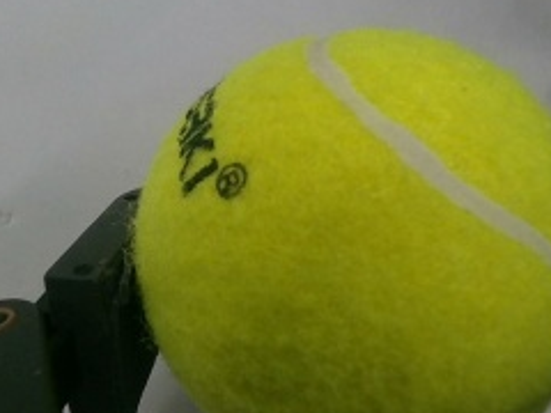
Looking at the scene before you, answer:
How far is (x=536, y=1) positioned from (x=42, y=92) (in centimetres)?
20.6

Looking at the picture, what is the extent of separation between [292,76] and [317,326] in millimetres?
24

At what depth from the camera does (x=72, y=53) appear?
16.6cm

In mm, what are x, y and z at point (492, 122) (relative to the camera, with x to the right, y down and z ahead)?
(20, -8, 45)

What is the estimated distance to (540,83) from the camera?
19.8 cm

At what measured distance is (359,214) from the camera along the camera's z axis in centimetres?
4.1

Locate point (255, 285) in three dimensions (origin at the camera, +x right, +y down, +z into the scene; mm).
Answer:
(-2, 7, 44)

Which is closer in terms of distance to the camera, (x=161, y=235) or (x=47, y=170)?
(x=161, y=235)

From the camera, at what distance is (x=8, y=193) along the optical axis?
0.144m

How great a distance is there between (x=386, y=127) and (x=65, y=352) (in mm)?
56

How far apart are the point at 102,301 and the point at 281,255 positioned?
38mm

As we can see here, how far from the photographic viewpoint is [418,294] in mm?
41

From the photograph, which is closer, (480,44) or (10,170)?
(10,170)

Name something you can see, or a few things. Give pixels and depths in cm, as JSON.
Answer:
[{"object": "ball", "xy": [368, 253], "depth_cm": 4.1}]

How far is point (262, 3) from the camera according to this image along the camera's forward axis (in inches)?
7.45

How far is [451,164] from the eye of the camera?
0.042 meters

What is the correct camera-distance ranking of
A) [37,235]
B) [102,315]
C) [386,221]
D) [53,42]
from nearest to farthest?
[386,221] → [102,315] → [37,235] → [53,42]

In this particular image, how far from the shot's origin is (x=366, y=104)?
4.4 cm
